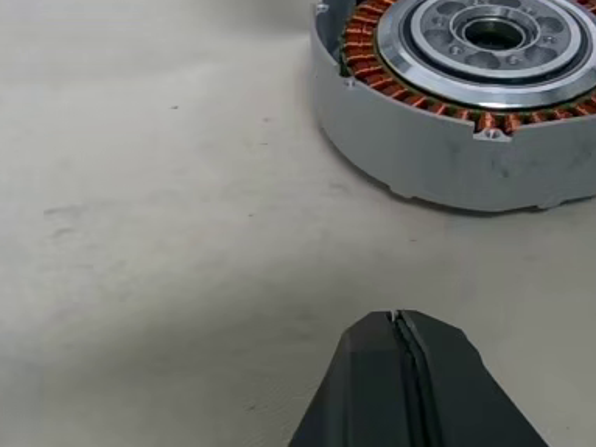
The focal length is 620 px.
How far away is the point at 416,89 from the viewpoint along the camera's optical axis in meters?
0.145

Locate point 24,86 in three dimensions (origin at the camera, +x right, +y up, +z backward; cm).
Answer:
(-8.2, 4.1, -19.2)

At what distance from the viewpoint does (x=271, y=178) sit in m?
0.158

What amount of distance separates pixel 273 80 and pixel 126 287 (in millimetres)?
82

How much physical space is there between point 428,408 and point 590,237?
8.9 centimetres

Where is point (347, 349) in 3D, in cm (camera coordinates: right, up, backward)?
(0.7, -1.8, -8.6)

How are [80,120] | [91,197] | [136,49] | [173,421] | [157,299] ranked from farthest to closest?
[136,49]
[80,120]
[91,197]
[157,299]
[173,421]

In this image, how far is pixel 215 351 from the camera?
123mm

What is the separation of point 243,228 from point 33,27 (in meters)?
0.122

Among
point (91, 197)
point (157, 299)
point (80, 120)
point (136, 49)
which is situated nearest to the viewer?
point (157, 299)

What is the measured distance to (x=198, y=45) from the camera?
7.97 inches

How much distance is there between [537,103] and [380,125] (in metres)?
0.036

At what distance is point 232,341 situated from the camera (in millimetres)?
125

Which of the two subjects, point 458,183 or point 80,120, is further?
point 80,120

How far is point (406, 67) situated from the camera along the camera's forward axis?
148 mm

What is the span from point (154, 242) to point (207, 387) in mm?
42

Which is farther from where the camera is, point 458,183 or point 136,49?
point 136,49

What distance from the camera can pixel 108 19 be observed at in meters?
0.216

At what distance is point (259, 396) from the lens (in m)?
0.115

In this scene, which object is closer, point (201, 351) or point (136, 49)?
point (201, 351)

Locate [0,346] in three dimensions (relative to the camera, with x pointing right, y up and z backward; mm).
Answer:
(-61, -26, -129)

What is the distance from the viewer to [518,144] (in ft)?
0.406

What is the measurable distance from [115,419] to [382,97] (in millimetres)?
84
